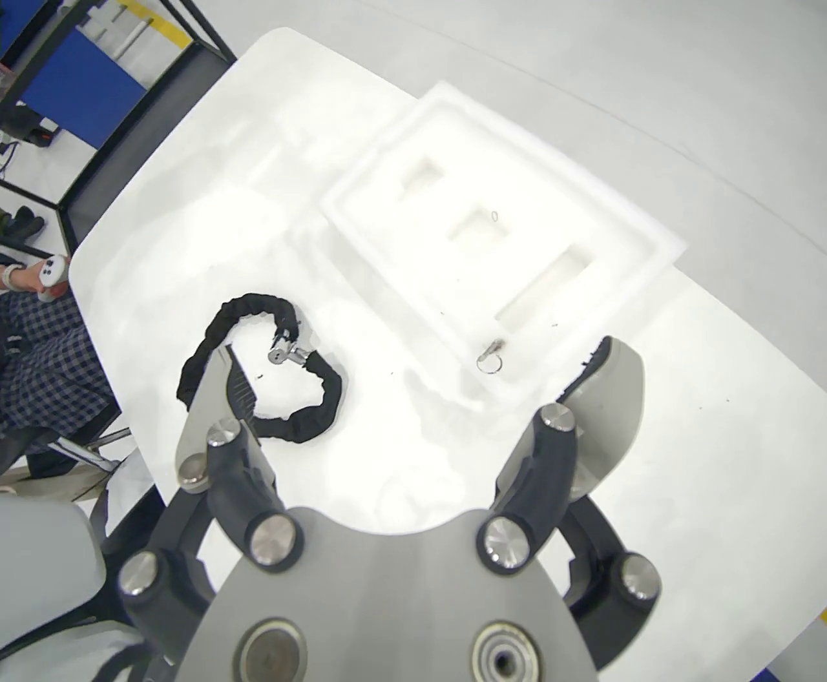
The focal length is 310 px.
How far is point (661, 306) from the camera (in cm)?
26.6
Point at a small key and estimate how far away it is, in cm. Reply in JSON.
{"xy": [488, 355], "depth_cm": 26.9}
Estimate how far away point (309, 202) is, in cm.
40.4
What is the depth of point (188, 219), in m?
0.467
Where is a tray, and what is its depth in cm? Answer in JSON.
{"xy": [388, 161], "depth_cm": 34.3}
